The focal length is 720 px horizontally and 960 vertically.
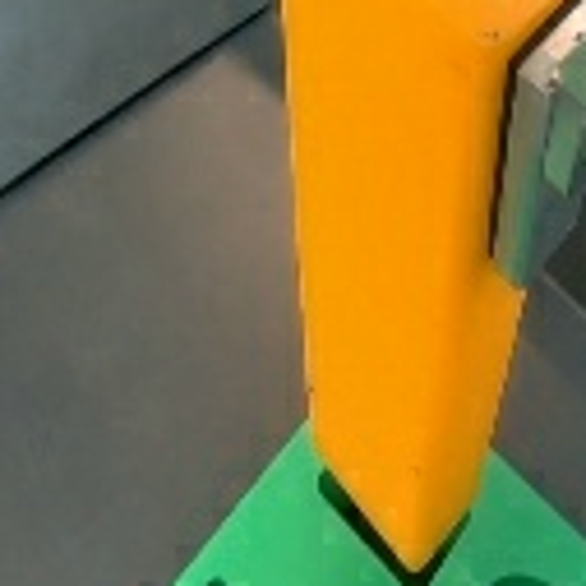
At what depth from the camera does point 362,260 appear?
15.3 centimetres

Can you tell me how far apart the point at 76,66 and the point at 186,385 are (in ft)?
0.578

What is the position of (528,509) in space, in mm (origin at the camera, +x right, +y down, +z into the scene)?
(90, 62, 267)

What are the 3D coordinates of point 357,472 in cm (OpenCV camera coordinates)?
(1.9, 4.0, 21.2)

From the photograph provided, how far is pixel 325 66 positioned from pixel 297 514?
0.564ft

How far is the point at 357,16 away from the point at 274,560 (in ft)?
0.610

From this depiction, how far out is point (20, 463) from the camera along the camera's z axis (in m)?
0.352

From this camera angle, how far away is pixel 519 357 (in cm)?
35.5

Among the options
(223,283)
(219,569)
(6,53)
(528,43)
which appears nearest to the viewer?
(528,43)

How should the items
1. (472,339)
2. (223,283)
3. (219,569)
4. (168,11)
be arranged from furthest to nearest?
(168,11), (223,283), (219,569), (472,339)

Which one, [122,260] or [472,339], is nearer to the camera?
[472,339]

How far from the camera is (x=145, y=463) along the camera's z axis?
347mm

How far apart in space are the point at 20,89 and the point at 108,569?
0.733ft

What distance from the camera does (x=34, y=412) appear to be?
1.196 ft

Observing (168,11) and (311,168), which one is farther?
(168,11)

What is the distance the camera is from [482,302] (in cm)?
14.2

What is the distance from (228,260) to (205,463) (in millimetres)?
91

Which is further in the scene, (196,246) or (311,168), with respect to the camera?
(196,246)

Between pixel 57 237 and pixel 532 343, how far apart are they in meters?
0.261

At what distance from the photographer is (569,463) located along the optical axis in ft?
1.071

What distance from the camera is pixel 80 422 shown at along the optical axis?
1.181ft

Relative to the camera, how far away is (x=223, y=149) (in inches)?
17.18

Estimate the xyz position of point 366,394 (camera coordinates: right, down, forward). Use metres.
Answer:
(0.019, 0.019, 0.181)
